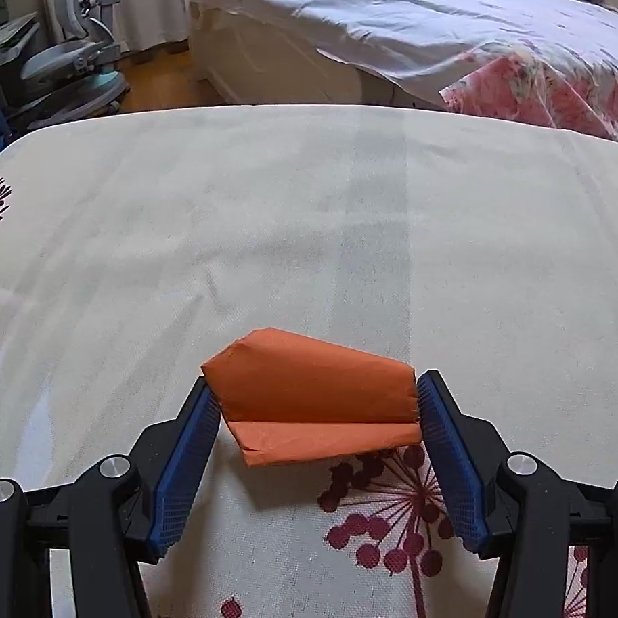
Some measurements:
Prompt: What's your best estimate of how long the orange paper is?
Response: 5.3 cm

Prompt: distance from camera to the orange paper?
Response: 10.7 cm

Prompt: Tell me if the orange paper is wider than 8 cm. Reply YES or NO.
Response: NO

